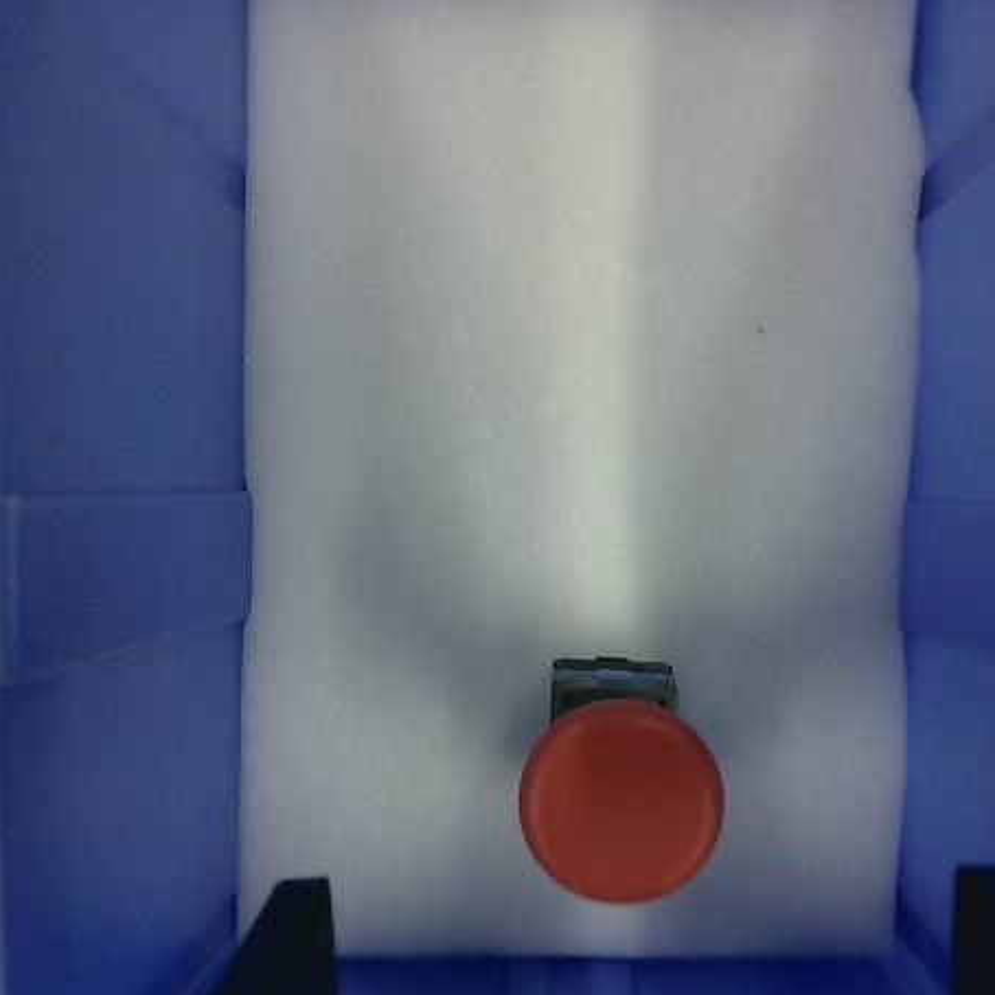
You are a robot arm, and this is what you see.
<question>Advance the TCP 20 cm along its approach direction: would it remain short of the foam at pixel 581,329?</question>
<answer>nope</answer>
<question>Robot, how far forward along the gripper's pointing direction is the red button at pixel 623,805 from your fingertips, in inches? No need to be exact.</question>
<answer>1 in</answer>
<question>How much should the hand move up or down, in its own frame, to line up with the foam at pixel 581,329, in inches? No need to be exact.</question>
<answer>up by 4 in</answer>
